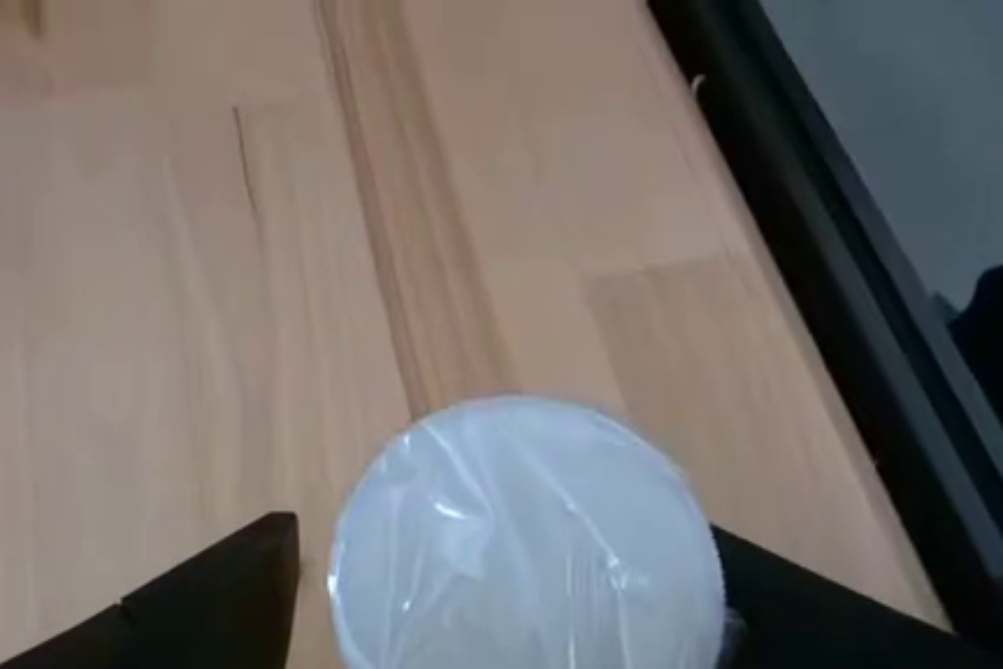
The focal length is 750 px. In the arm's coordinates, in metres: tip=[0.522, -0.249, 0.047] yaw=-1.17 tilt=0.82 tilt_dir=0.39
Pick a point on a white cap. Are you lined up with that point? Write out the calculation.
White cap: pixel (528, 593)
Spot straight below the gripper: (487, 556)
Offset right in the picture ≈ 0.003 m
Offset up in the picture ≈ -0.011 m
Picture right, in the arm's axes = (cos(yaw), sin(yaw)) = (cos(-1.17), sin(-1.17)) = (0.390, -0.921)
Picture up, in the arm's axes = (-sin(yaw), cos(yaw)) = (0.921, 0.390)
Move = offset right * picture right + offset up * picture up = 0.003 * (0.390, -0.921) + (-0.011) * (0.921, 0.390) = (-0.009, -0.007) m
Target = tip + move = (0.522, -0.249) + (-0.009, -0.007) = (0.513, -0.256) m
Length of the move = sqrt((-0.009)^2 + (-0.007)^2) = 0.011 m
Lined up (within 0.02 m)? 0.011 < 0.02, so yes
